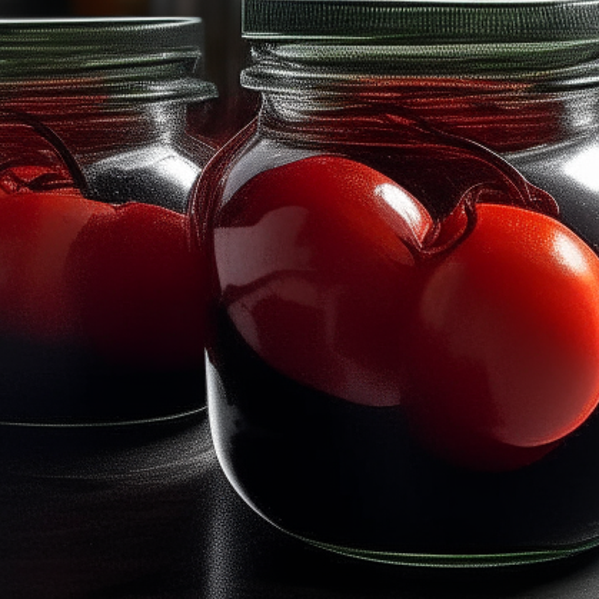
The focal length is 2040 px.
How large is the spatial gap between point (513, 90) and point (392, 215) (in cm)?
6

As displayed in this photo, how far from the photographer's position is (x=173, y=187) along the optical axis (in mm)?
738

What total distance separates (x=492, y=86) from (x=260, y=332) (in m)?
0.10

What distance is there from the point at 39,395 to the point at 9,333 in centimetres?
3

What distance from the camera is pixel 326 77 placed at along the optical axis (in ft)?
1.98

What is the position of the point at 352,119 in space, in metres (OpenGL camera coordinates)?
(0.02, 0.05, -0.61)

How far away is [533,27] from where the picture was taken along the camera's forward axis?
23.1 inches

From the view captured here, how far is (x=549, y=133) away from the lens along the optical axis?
24.3 inches

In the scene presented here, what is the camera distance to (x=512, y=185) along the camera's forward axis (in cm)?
60

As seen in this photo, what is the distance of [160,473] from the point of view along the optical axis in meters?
0.72

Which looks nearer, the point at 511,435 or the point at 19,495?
the point at 511,435

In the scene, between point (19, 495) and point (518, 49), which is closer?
point (518, 49)

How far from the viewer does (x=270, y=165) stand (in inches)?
24.3

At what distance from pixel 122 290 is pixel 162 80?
0.08 metres

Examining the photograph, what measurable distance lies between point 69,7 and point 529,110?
1846mm

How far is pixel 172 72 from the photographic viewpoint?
0.75 m

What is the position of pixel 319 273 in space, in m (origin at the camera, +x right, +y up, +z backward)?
(0.01, 0.01, -0.58)

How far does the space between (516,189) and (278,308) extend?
0.08m

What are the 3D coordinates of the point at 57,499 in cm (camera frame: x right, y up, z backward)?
(-8, -7, -70)

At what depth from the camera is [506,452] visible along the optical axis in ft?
1.93
